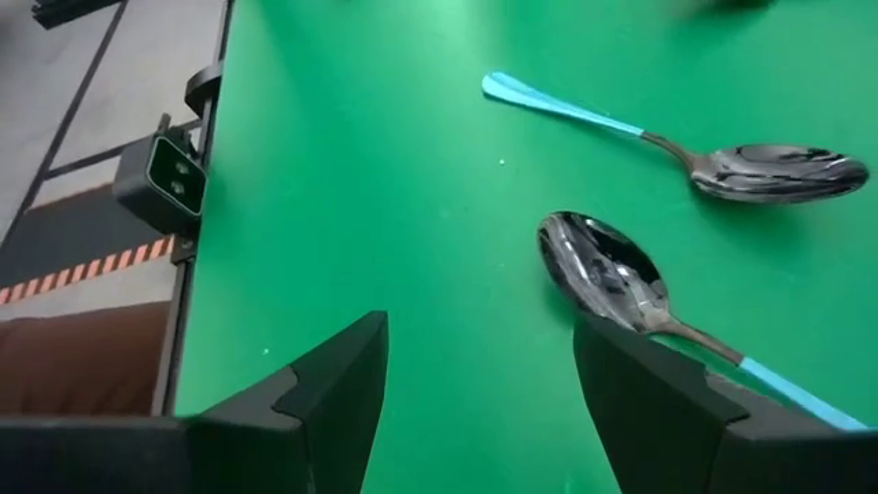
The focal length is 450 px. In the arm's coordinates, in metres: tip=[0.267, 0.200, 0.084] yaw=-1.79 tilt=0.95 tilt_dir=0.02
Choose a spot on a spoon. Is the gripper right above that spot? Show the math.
Spoon: pixel (760, 172)
Where the gripper would land: (536, 404)
Gap right in the image ≈ 0.109 m
Gap up in the image ≈ 0.089 m
Image right, in the arm's axes = (cos(yaw), sin(yaw)) = (cos(-1.79), sin(-1.79)) = (-0.217, -0.976)
Image up, in the arm's axes = (-sin(yaw), cos(yaw)) = (0.976, -0.217)
Move = gap right × image right + gap up × image up = 0.109 × (-0.217, -0.976) + 0.089 × (0.976, -0.217) = (0.063, -0.126) m
Target = tip + move = (0.267, 0.200) + (0.063, -0.126) = (0.330, 0.074) m
Distance to move = √(0.063² + (-0.126)²) = 0.141 m
Lined up (within 0.02 m)? 0.141 ≥ 0.02, so no
